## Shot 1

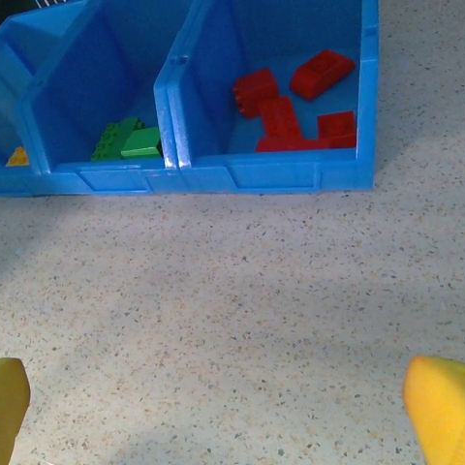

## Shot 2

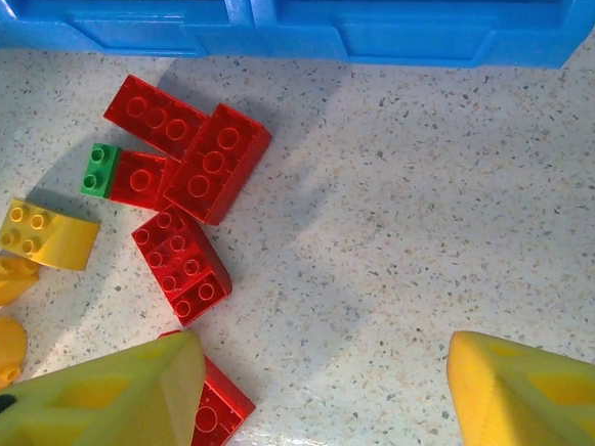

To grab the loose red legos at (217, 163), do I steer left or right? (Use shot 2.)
Left.
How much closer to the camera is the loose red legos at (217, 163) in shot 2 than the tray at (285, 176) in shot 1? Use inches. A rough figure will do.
3 inches.
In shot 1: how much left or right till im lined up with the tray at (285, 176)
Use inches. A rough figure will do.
Right by 2 inches.
